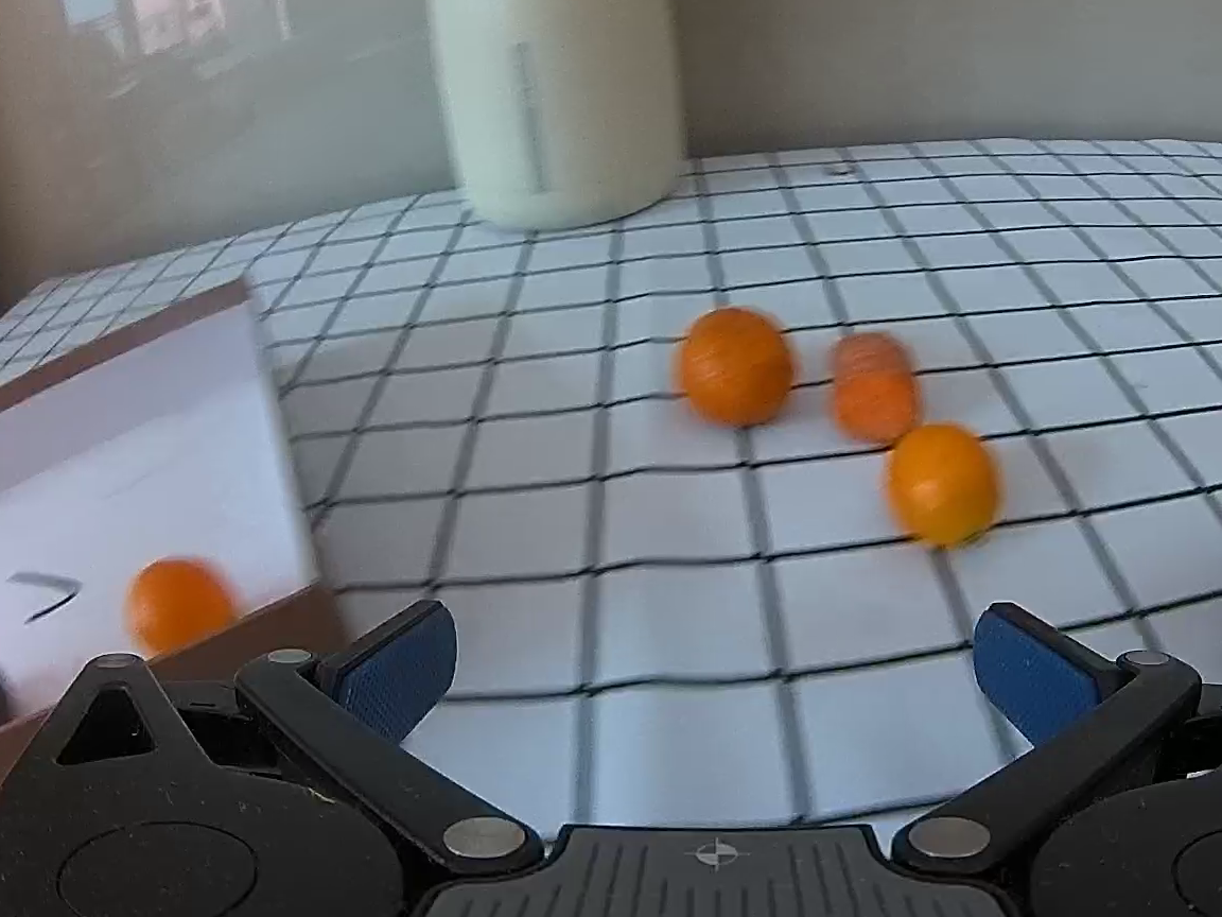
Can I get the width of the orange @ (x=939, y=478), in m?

Looks like 0.029 metres.

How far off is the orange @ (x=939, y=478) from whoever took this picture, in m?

Looks like 0.194 metres.

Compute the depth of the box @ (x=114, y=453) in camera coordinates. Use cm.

Close to 26.2 centimetres.

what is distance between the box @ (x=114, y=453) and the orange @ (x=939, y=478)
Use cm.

Around 31.6 centimetres, point to point.

